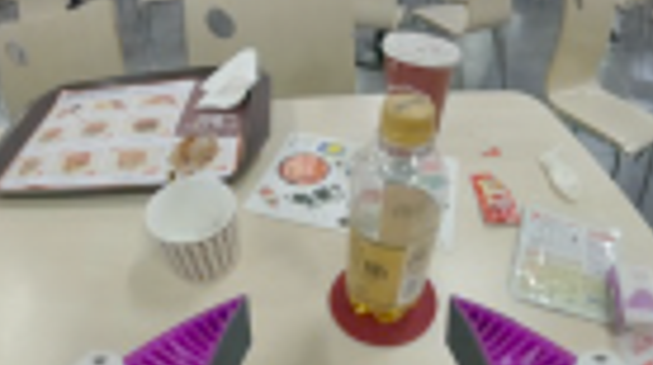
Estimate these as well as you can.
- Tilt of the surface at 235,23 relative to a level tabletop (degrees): 77
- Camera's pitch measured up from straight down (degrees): 50
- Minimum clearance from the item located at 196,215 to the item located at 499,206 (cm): 24.2
